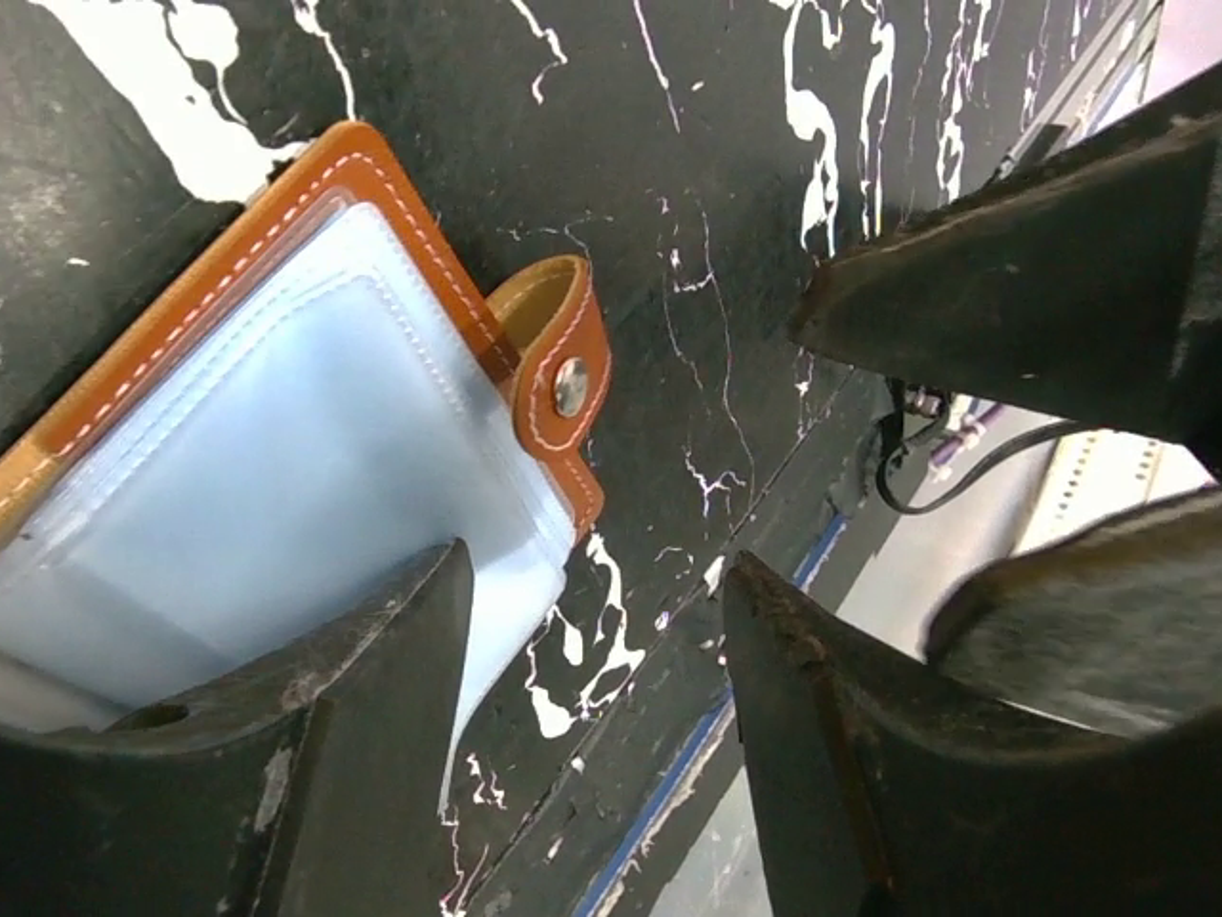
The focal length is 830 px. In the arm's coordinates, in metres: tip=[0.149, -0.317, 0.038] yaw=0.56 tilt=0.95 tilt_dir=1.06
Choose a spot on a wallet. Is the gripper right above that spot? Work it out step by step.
Wallet: pixel (333, 411)
Going straight down, the gripper lands at: (529, 537)
Gap right in the picture ~ -0.038 m
Gap up in the picture ~ 0.039 m
Picture right, in the arm's axes = (cos(yaw), sin(yaw)) = (cos(0.56), sin(0.56)) = (0.847, 0.531)
Picture up, in the arm's axes = (-sin(yaw), cos(yaw)) = (-0.531, 0.847)
Move = gap right * picture right + gap up * picture up = -0.038 * (0.847, 0.531) + 0.039 * (-0.531, 0.847) = (-0.053, 0.013) m
Goal = tip + move = (0.149, -0.317) + (-0.053, 0.013) = (0.096, -0.304) m
Distance to move = sqrt((-0.053)**2 + 0.013**2) = 0.055 m
Lined up (within 0.02 m)? 0.055 >= 0.02, so no
